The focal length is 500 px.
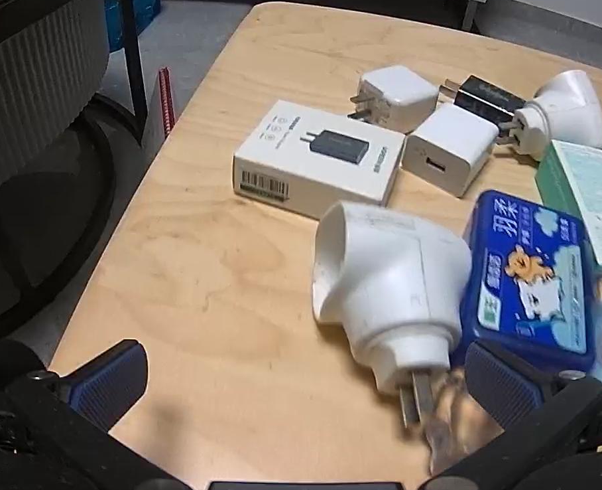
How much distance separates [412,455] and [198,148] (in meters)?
0.20

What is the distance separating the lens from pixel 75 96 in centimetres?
52.1

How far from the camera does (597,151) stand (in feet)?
0.85

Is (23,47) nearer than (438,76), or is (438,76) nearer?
(438,76)

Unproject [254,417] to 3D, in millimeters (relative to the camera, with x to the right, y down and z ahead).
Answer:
(-17, 64, 176)

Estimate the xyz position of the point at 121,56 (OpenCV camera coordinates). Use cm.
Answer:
(-42.8, -44.6, 106.6)

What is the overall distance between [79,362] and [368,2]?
1461 mm

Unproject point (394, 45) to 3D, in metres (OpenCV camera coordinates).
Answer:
(0.078, -0.168, 0.391)

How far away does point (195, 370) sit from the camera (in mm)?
187

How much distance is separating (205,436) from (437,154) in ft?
0.60

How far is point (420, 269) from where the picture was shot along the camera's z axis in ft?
0.55

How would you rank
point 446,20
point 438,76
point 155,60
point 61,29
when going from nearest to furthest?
point 438,76
point 61,29
point 155,60
point 446,20

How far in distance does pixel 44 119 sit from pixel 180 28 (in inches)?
33.33

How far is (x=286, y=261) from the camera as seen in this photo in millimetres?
226

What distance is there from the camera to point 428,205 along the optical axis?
259 millimetres

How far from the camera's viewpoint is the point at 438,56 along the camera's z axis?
1.261 ft

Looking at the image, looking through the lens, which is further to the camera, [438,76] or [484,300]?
[438,76]

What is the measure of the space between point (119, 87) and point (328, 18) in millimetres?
688

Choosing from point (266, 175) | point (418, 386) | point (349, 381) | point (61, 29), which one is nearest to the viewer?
point (418, 386)

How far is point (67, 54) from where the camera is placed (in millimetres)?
482

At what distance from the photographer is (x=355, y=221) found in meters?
0.17

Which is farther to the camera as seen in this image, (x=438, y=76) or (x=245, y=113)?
(x=438, y=76)
